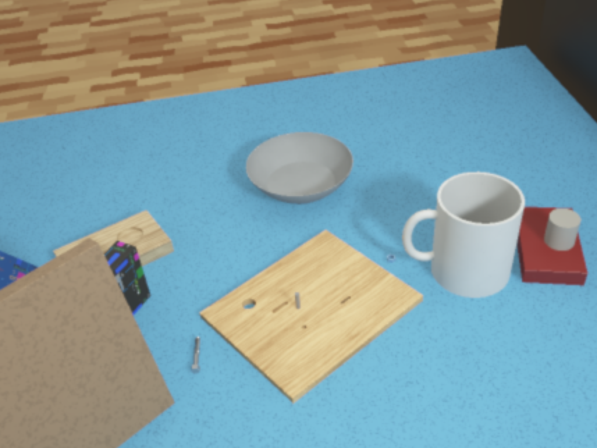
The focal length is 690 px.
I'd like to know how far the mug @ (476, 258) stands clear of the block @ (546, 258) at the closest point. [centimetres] 1.2
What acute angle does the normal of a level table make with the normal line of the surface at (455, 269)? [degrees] 90
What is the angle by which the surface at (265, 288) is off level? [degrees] 0
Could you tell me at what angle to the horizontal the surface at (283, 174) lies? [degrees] 1
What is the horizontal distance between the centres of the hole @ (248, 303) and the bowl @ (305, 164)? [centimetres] 23.4
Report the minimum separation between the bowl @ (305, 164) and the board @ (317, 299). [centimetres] 4.6
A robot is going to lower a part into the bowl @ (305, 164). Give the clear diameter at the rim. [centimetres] 14.3
